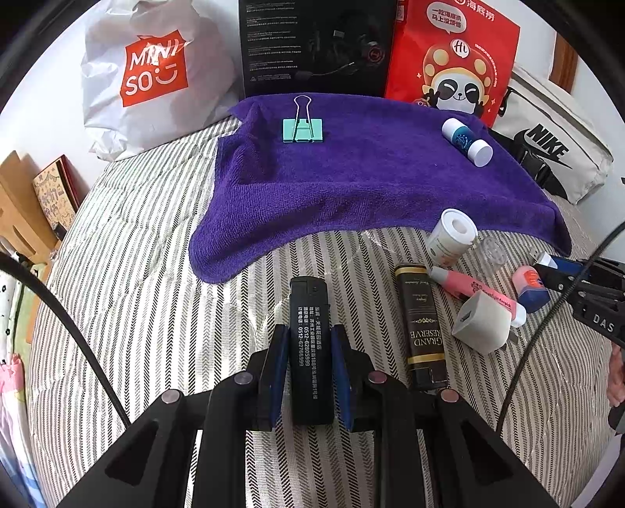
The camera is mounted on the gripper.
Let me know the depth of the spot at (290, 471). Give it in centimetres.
Looks like 8.7 centimetres.
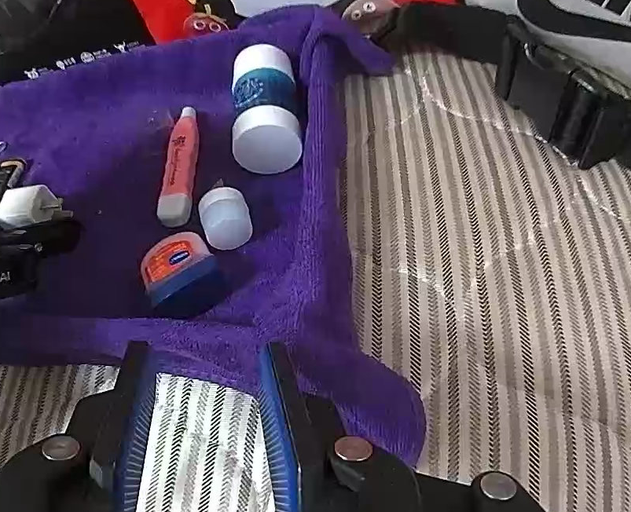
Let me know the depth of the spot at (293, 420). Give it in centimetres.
Looks like 9.1 centimetres.
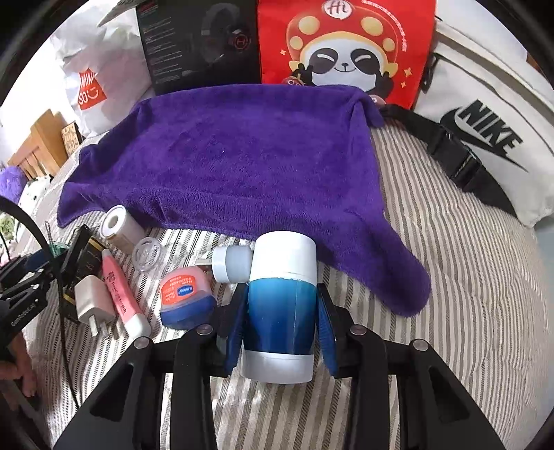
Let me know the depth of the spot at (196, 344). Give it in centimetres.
Looks like 6.6 centimetres.
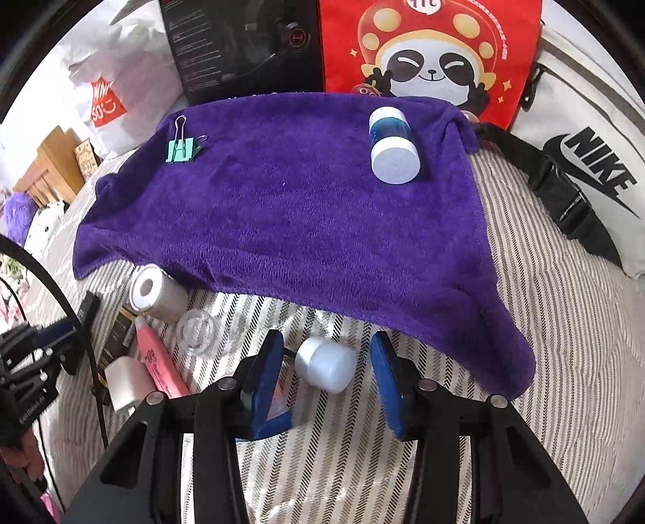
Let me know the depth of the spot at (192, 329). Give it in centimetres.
Looks like 11.9 centimetres.
